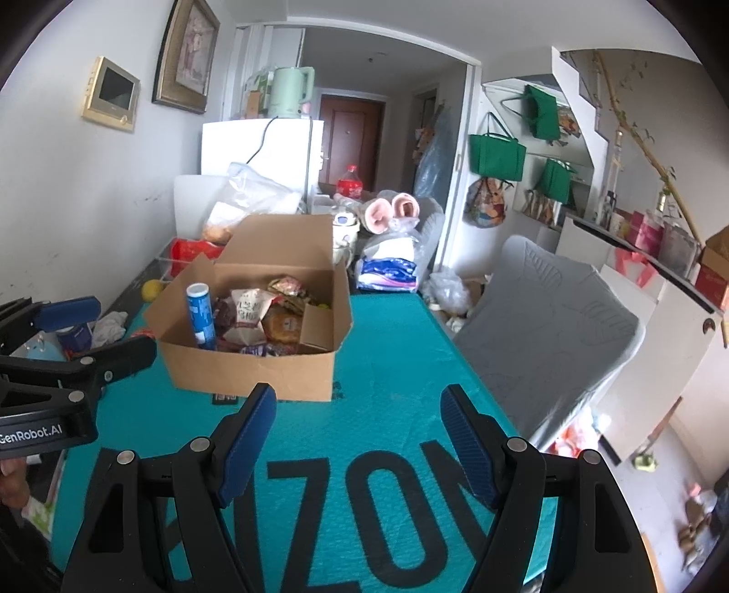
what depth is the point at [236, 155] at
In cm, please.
I'd say 91.5 cm.
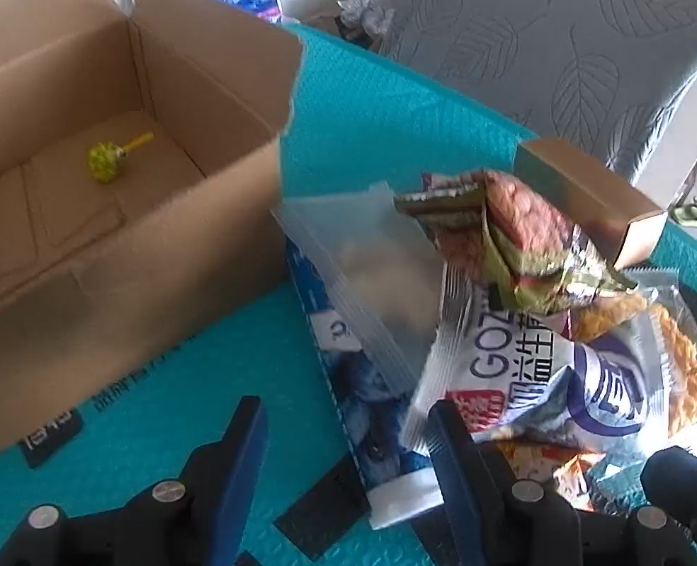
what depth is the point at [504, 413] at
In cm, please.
I'd say 11.9 cm.
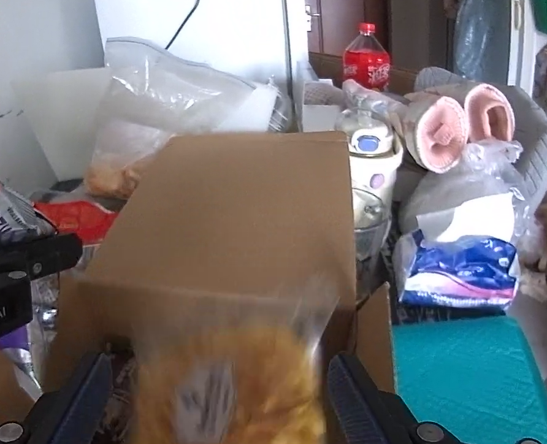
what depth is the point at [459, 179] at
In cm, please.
I'd say 40.0 cm.
